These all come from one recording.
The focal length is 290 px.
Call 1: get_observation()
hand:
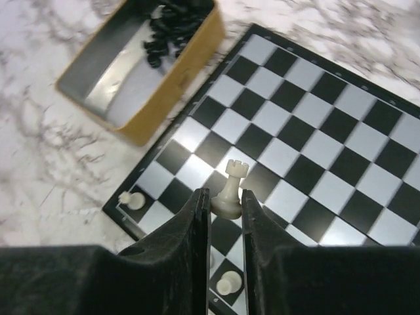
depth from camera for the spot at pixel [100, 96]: About 0.384 m
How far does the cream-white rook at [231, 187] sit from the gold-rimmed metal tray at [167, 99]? About 0.221 m
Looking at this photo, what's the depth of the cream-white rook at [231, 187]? About 0.137 m
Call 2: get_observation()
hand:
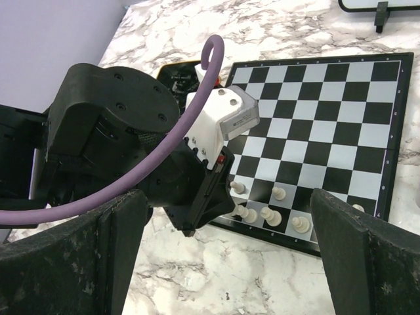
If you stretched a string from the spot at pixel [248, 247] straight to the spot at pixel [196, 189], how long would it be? About 0.153 m
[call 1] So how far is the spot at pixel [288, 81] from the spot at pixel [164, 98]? About 0.141 m
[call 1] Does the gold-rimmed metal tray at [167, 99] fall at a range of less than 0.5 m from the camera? Yes
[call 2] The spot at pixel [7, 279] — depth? About 0.065 m
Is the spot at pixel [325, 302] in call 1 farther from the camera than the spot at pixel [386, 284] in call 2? No
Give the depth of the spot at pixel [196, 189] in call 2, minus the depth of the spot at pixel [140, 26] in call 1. -0.123 m
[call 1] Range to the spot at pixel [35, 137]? About 0.394 m
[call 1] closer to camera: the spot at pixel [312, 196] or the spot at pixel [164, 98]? The spot at pixel [312, 196]
